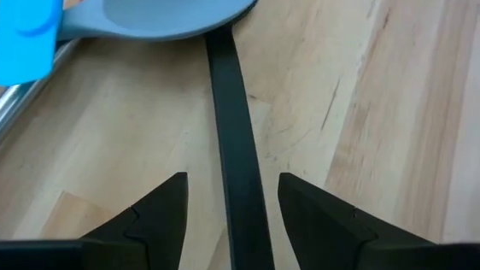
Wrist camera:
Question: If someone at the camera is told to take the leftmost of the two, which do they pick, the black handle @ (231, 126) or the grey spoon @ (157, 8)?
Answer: the grey spoon

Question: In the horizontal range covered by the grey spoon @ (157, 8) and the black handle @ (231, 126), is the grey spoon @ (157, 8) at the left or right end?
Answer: left

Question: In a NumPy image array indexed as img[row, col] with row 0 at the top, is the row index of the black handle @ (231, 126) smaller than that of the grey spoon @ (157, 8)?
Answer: no

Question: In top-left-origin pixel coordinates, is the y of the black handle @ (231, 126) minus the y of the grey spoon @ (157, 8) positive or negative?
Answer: positive

